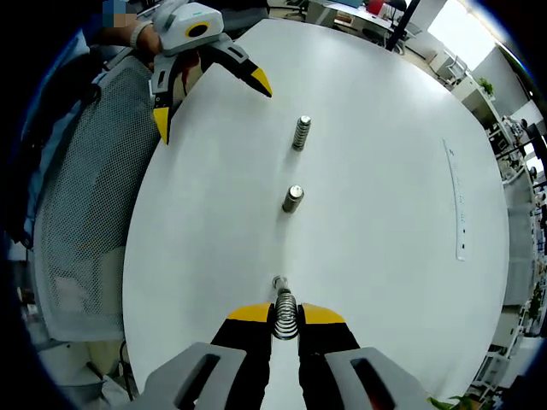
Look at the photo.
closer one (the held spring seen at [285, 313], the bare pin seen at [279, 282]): the held spring
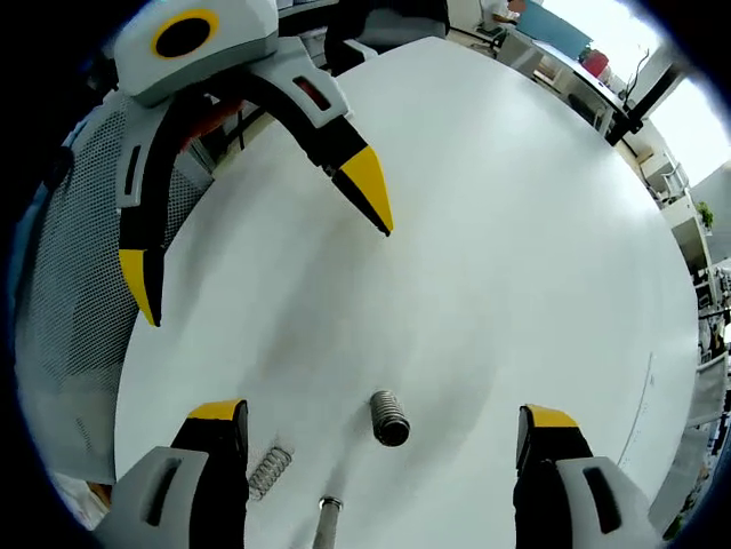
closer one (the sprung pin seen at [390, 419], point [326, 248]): the sprung pin seen at [390, 419]
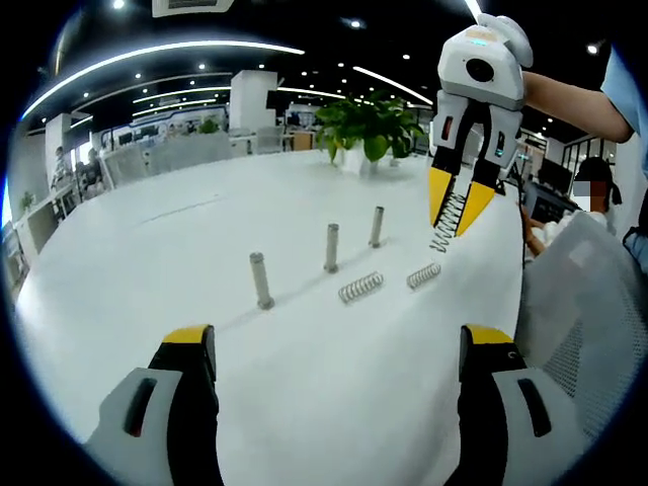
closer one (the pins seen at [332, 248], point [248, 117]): the pins seen at [332, 248]
